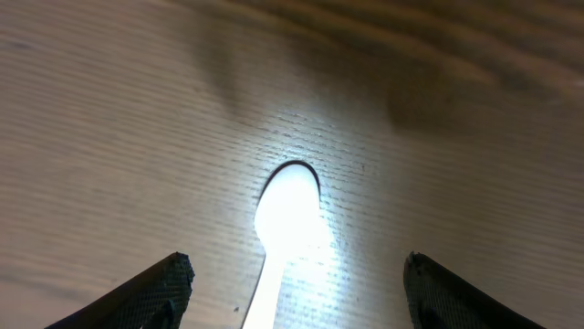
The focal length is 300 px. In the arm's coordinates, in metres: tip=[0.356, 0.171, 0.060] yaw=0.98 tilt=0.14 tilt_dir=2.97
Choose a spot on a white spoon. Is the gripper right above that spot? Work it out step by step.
White spoon: pixel (288, 206)
Where the gripper would land: (299, 188)
Gap right in the picture ≈ -0.005 m
Gap up in the picture ≈ -0.011 m
Picture right, in the arm's axes = (cos(yaw), sin(yaw)) = (cos(0.98), sin(0.98)) = (0.557, 0.830)
Picture up, in the arm's axes = (-sin(yaw), cos(yaw)) = (-0.830, 0.557)
Move = gap right × picture right + gap up × picture up = -0.005 × (0.557, 0.830) + (-0.011) × (-0.830, 0.557) = (0.006, -0.010) m
Goal = tip + move = (0.356, 0.171) + (0.006, -0.010) = (0.362, 0.161) m
Distance to move = √(0.006² + (-0.010)²) = 0.012 m
Lined up (within 0.02 m)? 0.012 < 0.02, so yes
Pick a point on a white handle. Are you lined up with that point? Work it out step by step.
White handle: pixel (265, 309)
Where the gripper would land: (299, 188)
Gap right in the picture ≈ -0.021 m
Gap up in the picture ≈ -0.089 m
Picture right, in the arm's axes = (cos(yaw), sin(yaw)) = (cos(0.98), sin(0.98)) = (0.557, 0.830)
Picture up, in the arm's axes = (-sin(yaw), cos(yaw)) = (-0.830, 0.557)
Move = gap right × picture right + gap up × picture up = -0.021 × (0.557, 0.830) + (-0.089) × (-0.830, 0.557) = (0.062, -0.067) m
Goal = tip + move = (0.356, 0.171) + (0.062, -0.067) = (0.418, 0.104) m
Distance to move = √(0.062² + (-0.067)²) = 0.091 m
Lined up (within 0.02 m)? 0.091 ≥ 0.02, so no
